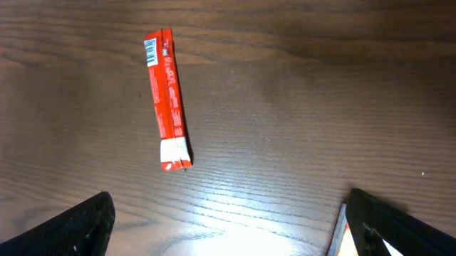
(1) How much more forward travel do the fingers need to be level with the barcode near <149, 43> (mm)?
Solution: ~203 millimeters.
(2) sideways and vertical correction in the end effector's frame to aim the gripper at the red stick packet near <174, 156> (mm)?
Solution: Left 57 millimeters / down 64 millimeters.
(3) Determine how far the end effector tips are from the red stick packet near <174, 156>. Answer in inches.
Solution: ~6.7 inches.
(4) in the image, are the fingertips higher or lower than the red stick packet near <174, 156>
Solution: Lower.
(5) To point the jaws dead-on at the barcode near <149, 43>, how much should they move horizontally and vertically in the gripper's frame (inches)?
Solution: Left 3.4 inches / up 1.9 inches.
